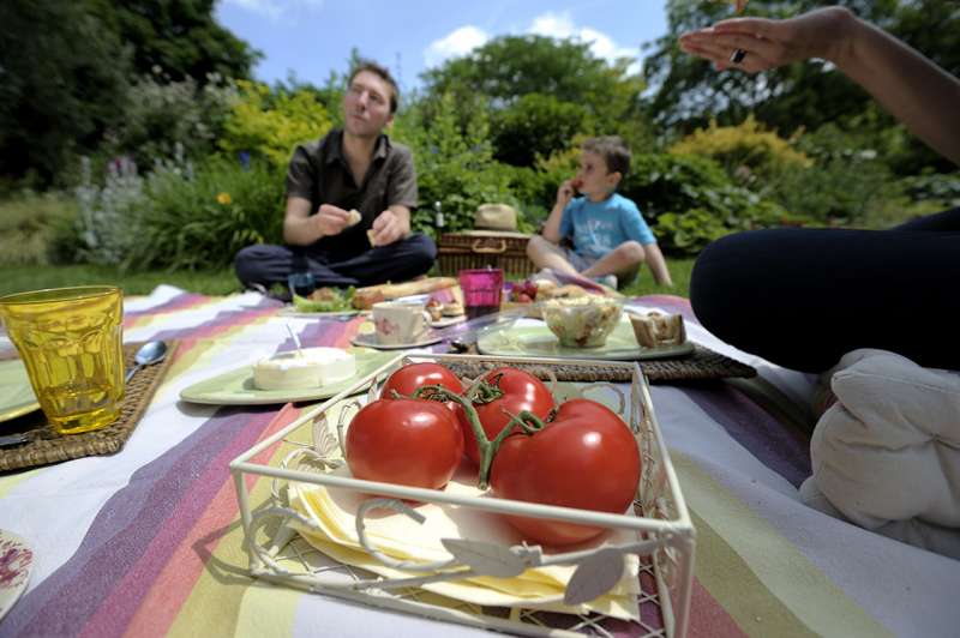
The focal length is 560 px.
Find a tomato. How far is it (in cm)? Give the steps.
Pixel: (569, 469)
Edge pixels: (507, 516), (630, 432)
Size in pixels = √((630 − 507)² + (516 − 432)²) = 149 px
Actual size ≈ 7.8 cm
Depth = focal length × actual size / size in pixels = 560 × 7.8 / 149 = 29.3 cm
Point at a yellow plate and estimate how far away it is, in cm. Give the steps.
Pixel: (553, 348)
Edge pixels: (477, 341), (693, 350)
Size in pixels = √((693 − 477)² + (350 − 341)²) = 216 px
Actual size ≈ 25.6 cm
Depth = focal length × actual size / size in pixels = 560 × 25.6 / 216 = 66.4 cm
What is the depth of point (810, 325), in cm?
52.2
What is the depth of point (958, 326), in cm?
46.7
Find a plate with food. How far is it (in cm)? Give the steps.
Pixel: (288, 377)
Edge pixels: (180, 396), (394, 355)
Size in pixels = √((394 − 180)² + (396 − 355)²) = 218 px
Actual size ≈ 20.7 cm
Depth = focal length × actual size / size in pixels = 560 × 20.7 / 218 = 53.2 cm
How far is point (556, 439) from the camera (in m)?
0.294
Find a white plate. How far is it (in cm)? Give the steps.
Pixel: (255, 396)
Edge pixels: (180, 396), (389, 360)
Size in pixels = √((389 − 180)² + (396 − 360)²) = 212 px
Actual size ≈ 20.5 cm
Depth = focal length × actual size / size in pixels = 560 × 20.5 / 212 = 54.2 cm
